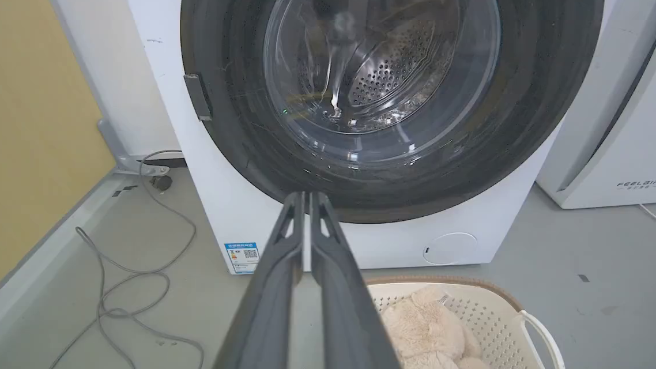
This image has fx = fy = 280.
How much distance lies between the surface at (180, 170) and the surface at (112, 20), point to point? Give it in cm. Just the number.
53.8
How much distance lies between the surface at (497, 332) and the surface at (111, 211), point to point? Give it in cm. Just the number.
112.8
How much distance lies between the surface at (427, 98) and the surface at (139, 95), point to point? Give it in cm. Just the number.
92.9
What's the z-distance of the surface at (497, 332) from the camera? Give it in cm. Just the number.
48.2
